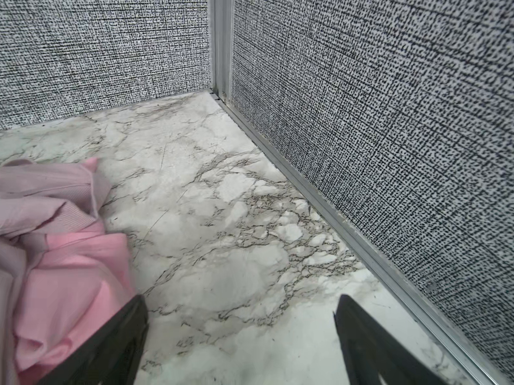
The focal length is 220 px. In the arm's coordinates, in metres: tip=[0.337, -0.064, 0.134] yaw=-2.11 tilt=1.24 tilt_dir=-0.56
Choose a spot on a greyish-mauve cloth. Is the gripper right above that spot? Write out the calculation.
Greyish-mauve cloth: at (7, 205)
Where the gripper would land: (234, 355)
Gap right in the image ≈ -0.180 m
Gap up in the image ≈ 0.080 m
Image right, in the arm's axes = (cos(yaw), sin(yaw)) = (cos(-2.11), sin(-2.11)) = (-0.513, -0.858)
Image up, in the arm's axes = (-sin(yaw), cos(yaw)) = (0.858, -0.513)
Move = gap right · image right + gap up · image up = -0.180 · (-0.513, -0.858) + 0.080 · (0.858, -0.513) = (0.161, 0.113) m
New position = tip + move = (0.337, -0.064) + (0.161, 0.113) = (0.498, 0.049) m
Distance to move = √(0.161² + 0.113²) = 0.197 m
Lined up (within 0.02 m)? 0.197 ≥ 0.02, so no
